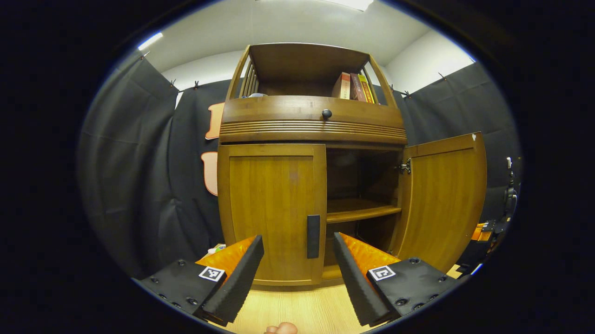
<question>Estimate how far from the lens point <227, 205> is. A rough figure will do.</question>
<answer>34 centimetres</answer>
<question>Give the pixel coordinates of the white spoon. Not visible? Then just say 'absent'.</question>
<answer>absent</answer>
